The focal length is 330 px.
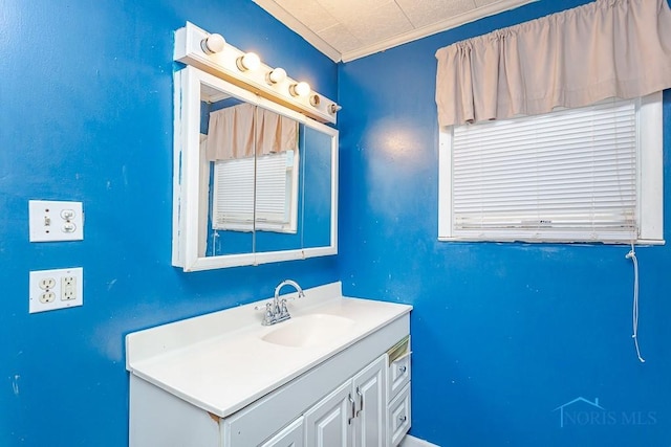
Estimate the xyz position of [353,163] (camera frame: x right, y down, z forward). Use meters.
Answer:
(0.12, -0.38, 2.11)

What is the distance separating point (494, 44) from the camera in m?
1.62

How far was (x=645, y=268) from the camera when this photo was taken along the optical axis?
1.35m

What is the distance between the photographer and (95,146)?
42.1 inches

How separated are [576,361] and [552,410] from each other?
258 millimetres

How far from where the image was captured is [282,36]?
5.77ft

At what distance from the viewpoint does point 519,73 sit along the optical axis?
157 centimetres

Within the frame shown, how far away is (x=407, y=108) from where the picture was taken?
1915 millimetres

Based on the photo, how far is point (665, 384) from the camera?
1321mm

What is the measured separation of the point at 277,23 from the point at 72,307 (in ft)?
5.09

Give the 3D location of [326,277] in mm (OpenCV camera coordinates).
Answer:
(-55, 337, 2066)

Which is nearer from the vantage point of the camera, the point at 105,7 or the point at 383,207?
the point at 105,7

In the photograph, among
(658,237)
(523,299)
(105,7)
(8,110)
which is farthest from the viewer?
(523,299)

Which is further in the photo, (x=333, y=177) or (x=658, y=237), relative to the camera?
(x=333, y=177)

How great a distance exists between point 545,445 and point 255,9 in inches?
96.3

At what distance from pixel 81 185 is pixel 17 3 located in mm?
514

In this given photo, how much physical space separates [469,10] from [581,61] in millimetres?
592

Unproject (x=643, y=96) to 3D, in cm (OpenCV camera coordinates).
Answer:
(125, -52, 136)

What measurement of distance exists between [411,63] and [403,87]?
0.14m

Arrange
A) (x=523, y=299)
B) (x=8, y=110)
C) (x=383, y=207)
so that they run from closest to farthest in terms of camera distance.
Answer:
(x=8, y=110), (x=523, y=299), (x=383, y=207)

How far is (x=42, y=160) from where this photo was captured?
3.15ft

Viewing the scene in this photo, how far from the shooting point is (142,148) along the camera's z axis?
1187 millimetres

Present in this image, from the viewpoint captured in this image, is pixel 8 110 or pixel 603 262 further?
pixel 603 262
